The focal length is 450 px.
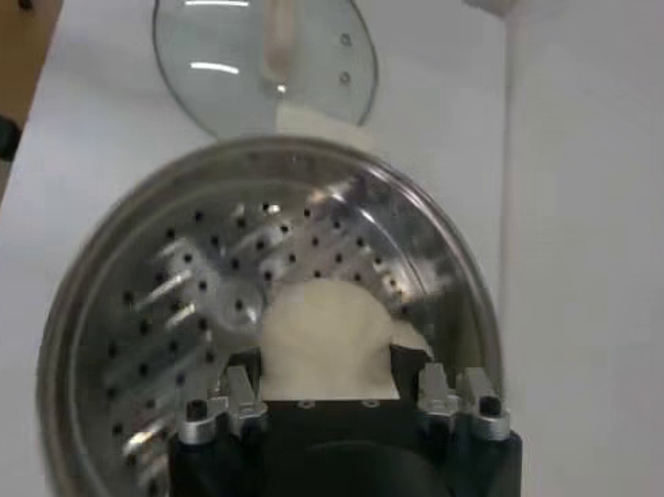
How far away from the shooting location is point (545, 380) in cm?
53.9

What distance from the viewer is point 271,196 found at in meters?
0.36

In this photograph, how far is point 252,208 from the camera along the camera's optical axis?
1.158 ft

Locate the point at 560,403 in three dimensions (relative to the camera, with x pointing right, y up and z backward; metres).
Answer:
(0.259, -0.176, -0.514)

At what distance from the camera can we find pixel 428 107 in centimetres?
63.1

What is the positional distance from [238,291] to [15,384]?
0.801ft

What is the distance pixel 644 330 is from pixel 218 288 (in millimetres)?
422

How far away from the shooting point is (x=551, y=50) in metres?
0.65

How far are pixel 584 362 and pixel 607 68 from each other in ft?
1.17

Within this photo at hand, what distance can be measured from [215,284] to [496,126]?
52.0cm

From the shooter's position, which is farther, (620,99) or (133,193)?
(620,99)

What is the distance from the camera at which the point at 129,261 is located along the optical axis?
1.014 ft

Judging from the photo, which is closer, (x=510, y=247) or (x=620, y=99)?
(x=620, y=99)

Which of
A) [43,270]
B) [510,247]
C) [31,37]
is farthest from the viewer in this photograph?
[31,37]

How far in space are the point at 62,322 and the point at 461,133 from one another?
1.860ft

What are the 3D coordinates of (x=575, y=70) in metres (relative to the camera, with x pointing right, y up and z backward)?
(0.320, 0.234, -0.604)

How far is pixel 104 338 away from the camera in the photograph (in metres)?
0.29

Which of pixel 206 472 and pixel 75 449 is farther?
pixel 75 449

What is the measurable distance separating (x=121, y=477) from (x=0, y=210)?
0.30m

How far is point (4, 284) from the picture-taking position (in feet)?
1.32

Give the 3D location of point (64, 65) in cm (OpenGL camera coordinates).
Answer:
(-28.8, 19.7, -46.3)

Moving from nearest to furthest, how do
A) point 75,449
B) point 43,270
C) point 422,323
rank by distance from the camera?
point 75,449 → point 422,323 → point 43,270

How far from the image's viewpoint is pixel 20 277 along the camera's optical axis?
0.41 metres
